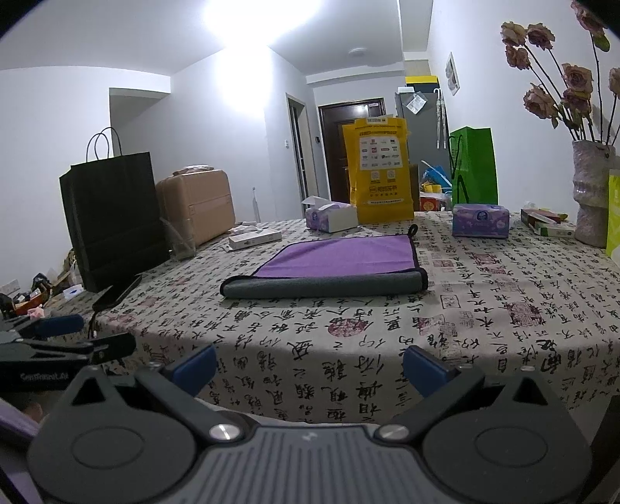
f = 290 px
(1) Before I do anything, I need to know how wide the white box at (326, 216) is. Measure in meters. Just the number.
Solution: 0.084
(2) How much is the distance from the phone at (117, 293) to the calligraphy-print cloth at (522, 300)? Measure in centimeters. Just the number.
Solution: 71.9
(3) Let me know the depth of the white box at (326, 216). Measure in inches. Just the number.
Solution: 29.5
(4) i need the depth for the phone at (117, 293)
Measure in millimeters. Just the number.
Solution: 515
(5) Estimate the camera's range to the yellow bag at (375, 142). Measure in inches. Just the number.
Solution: 28.0
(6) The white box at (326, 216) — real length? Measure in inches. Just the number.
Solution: 6.3
